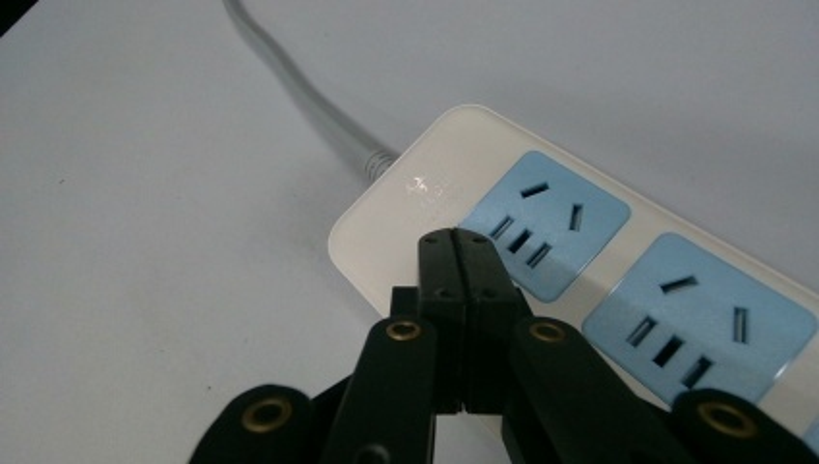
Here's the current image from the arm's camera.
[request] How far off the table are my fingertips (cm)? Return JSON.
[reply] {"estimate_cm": 3.5}
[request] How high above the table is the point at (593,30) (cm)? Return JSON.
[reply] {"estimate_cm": 0.0}
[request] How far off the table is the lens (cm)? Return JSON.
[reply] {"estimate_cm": 13.7}
